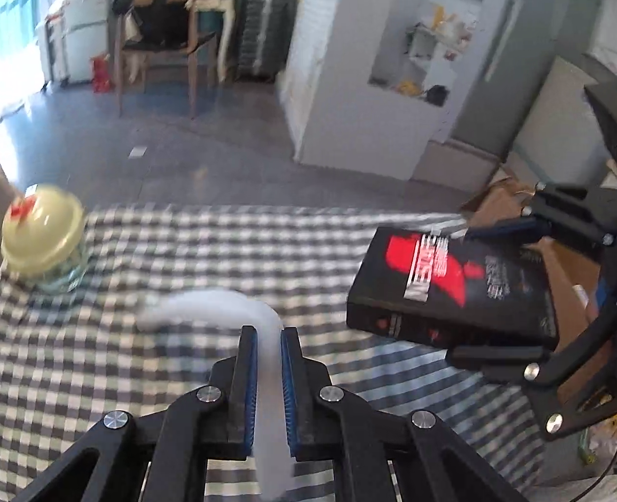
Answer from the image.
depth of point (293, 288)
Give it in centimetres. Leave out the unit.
28.8
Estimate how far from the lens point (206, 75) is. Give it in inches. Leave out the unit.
76.9
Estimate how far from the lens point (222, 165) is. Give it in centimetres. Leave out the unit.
124.2
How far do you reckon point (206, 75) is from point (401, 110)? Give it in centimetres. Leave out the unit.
157.3
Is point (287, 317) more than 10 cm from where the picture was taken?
yep
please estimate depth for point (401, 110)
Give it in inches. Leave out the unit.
48.1
